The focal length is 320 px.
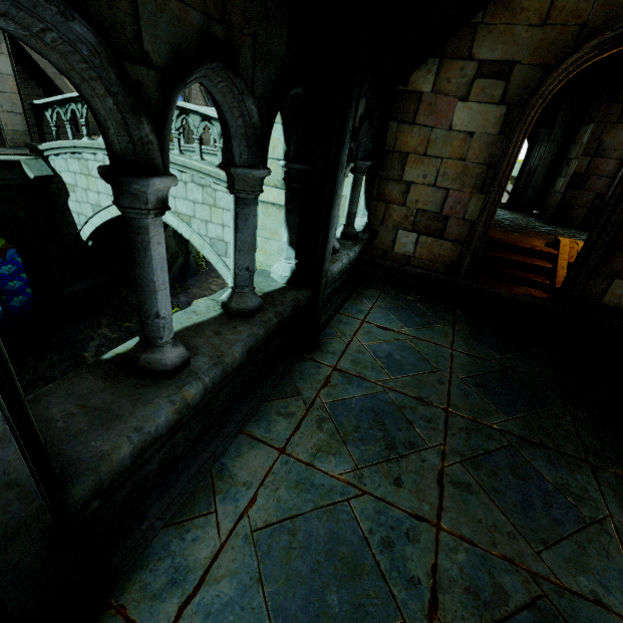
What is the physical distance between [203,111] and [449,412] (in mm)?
8003

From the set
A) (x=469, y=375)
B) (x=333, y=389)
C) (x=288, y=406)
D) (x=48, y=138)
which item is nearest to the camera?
(x=288, y=406)

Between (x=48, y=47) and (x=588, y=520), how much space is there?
4.48 m

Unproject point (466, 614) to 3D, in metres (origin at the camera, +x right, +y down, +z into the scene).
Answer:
(0.98, 1.91, 2.03)

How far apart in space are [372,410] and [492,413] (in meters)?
1.41

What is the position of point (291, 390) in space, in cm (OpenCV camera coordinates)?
(-22, 87, 355)

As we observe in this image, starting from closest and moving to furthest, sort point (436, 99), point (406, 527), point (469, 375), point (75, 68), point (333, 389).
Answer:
point (75, 68) → point (406, 527) → point (333, 389) → point (469, 375) → point (436, 99)

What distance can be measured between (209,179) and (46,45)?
7.29 m

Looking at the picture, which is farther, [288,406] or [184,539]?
[288,406]

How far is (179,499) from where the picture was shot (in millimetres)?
2384

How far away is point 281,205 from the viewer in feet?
11.5

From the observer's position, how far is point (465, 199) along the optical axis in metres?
5.72

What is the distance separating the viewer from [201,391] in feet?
7.13

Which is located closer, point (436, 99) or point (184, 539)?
point (184, 539)

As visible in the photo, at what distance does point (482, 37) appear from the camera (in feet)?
15.7

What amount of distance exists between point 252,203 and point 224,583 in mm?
2605

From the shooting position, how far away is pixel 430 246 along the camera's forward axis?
6.29 metres

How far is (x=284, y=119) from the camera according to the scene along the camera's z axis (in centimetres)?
299

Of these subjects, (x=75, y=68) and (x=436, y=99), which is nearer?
(x=75, y=68)

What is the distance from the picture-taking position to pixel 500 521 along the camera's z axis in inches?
101

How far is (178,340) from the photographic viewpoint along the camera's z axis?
2287 mm

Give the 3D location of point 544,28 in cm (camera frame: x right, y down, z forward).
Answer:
(329, -400, 450)

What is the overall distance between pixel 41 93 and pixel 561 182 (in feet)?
62.2
